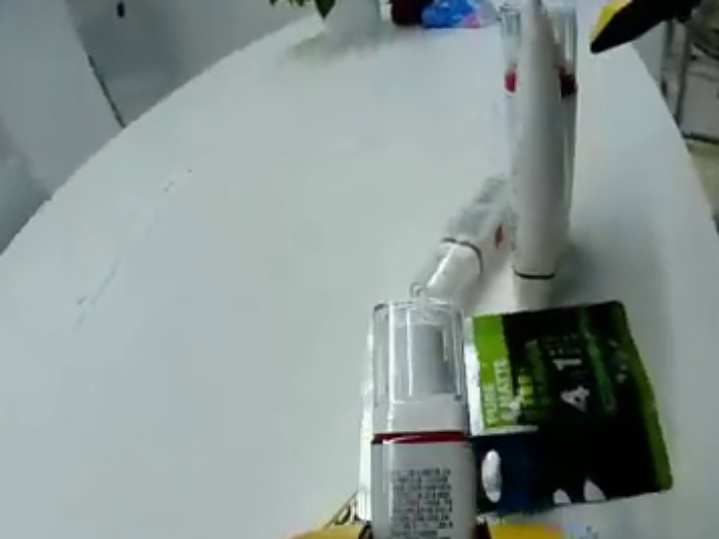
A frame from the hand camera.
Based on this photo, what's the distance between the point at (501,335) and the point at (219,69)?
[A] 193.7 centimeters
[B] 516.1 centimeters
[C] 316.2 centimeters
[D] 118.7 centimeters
D
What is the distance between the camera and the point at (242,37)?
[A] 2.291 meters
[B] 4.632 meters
A
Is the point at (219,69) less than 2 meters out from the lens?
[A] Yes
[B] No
A
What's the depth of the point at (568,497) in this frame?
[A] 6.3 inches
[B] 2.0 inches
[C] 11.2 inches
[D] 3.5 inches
A
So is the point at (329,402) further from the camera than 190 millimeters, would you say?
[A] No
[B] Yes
B
